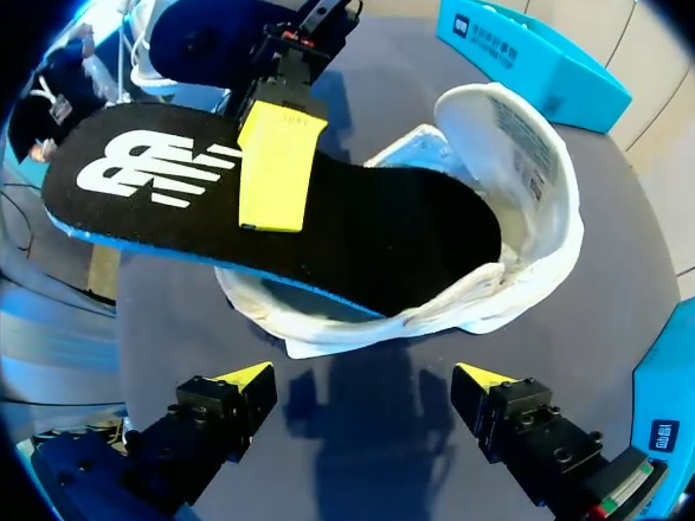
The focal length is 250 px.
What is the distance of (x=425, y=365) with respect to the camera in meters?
0.177

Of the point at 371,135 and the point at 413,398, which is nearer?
the point at 413,398

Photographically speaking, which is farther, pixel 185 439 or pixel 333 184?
pixel 333 184

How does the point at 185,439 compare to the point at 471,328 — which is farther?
the point at 471,328

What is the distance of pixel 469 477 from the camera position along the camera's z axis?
0.135m

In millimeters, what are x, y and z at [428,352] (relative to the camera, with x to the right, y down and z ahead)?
(63, 73, 181)

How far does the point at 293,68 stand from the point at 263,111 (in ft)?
0.123

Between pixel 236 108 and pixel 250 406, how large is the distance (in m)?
0.154

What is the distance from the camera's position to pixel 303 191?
3.11 inches

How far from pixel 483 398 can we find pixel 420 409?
117mm

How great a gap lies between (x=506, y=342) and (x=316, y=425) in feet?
0.575

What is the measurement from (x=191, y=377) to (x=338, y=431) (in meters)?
0.149

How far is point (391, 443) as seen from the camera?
15.8 cm

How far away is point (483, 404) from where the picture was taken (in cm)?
6.9

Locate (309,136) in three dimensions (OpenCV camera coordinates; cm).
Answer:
(-1.3, -4.1, 7.5)

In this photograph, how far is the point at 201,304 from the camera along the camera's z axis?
0.695ft

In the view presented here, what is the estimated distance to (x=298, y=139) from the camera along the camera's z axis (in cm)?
7.4

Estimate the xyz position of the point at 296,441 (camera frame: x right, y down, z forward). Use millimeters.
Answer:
(-45, 148, 164)

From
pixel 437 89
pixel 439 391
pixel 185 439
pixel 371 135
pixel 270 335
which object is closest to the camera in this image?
pixel 185 439

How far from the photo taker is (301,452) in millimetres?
160

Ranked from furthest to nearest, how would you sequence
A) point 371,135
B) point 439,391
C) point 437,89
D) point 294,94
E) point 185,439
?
point 437,89 > point 371,135 > point 439,391 > point 294,94 > point 185,439

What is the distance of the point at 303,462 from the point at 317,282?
0.179 m

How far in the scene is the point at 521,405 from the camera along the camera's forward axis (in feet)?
0.178
